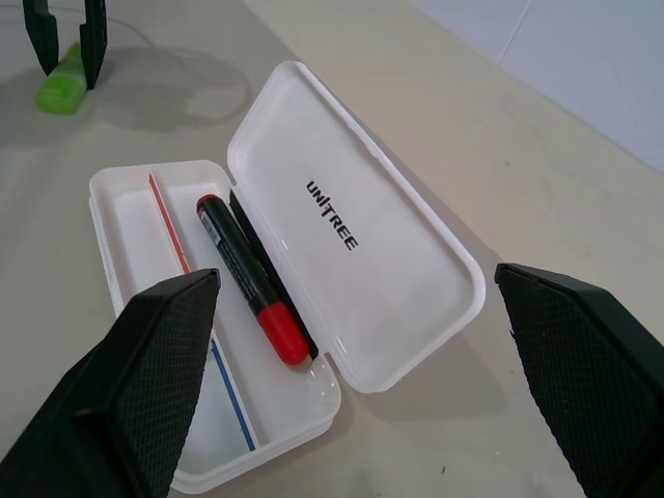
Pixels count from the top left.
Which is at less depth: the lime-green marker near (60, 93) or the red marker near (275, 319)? the red marker
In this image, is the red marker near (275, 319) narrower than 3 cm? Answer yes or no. yes
